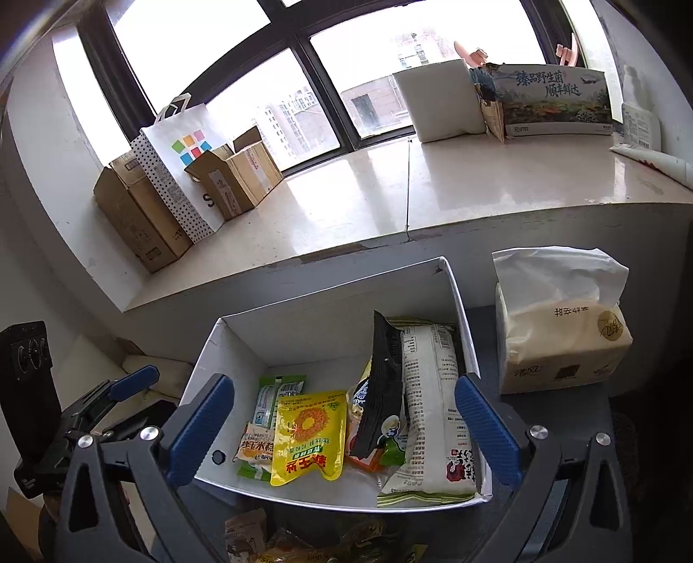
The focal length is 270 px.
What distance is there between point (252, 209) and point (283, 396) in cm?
53.3

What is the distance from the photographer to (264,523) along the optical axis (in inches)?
8.19

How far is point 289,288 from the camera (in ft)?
1.258

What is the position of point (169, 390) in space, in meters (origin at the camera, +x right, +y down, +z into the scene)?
(-0.644, 0.338, 0.805)

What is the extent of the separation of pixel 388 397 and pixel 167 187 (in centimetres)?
77.9

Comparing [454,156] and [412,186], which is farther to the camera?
[454,156]

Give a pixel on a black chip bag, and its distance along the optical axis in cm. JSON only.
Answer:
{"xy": [383, 389], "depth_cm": 17.6}

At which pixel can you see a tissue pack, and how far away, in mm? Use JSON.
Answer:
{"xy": [558, 328], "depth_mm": 170}

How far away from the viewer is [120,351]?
99.9 cm

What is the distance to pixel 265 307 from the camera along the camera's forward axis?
30.6 centimetres

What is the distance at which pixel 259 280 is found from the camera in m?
0.389

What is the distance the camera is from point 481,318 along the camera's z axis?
308 millimetres

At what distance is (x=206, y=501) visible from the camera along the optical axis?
258 millimetres

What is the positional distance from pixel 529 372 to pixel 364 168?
489mm

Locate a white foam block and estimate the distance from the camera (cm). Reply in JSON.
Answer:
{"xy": [441, 100], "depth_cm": 41.5}

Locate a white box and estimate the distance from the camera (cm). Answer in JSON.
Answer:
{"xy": [302, 328], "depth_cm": 32.2}

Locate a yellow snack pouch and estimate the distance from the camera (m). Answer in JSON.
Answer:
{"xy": [310, 438], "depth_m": 0.255}

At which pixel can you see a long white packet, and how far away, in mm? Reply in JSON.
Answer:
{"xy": [433, 407], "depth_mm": 186}

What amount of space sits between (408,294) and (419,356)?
0.221ft

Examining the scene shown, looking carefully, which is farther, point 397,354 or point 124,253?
point 124,253

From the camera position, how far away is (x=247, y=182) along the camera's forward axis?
25.70 inches

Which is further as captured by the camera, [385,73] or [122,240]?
[122,240]

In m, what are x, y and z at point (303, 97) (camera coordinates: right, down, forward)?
(-0.117, -0.622, 0.640)
